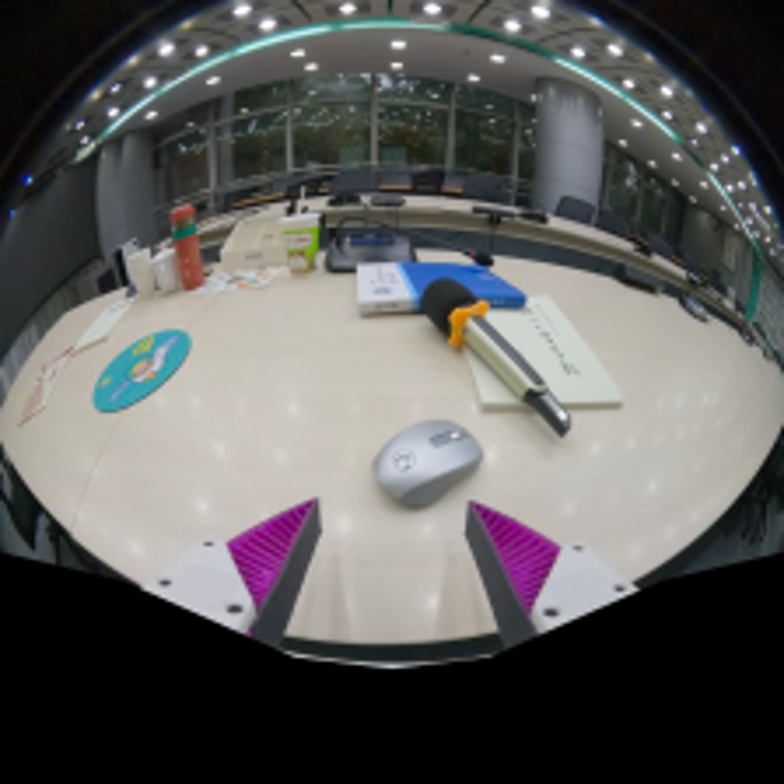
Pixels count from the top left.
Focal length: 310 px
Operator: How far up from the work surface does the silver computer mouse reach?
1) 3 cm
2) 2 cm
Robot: 1) 3 cm
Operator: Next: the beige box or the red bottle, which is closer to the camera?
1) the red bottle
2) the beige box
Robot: 1) the red bottle
